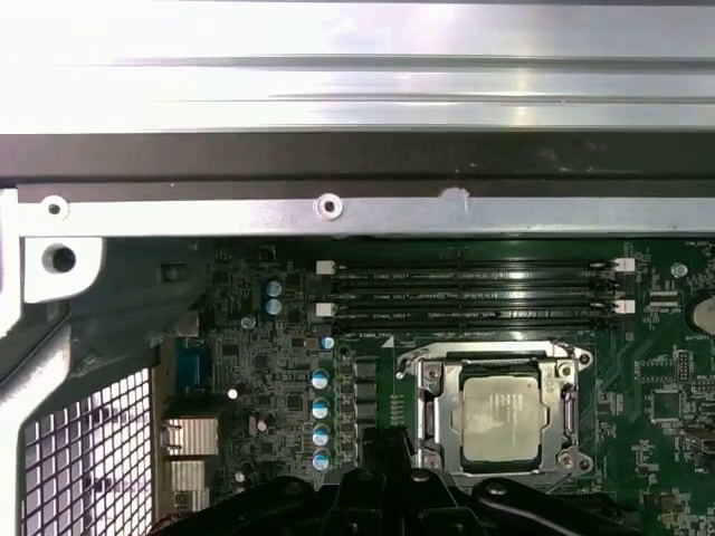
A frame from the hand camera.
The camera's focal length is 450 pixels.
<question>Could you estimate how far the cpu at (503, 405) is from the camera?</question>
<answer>Estimated at 223 millimetres.</answer>
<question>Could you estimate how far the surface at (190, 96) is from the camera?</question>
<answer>Estimated at 248 millimetres.</answer>
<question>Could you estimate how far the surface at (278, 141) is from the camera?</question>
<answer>Estimated at 79 millimetres.</answer>
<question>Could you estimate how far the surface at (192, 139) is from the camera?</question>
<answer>Estimated at 79 millimetres.</answer>
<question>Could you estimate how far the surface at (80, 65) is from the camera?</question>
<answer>Estimated at 247 millimetres.</answer>
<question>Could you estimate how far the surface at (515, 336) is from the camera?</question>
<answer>Estimated at 230 millimetres.</answer>
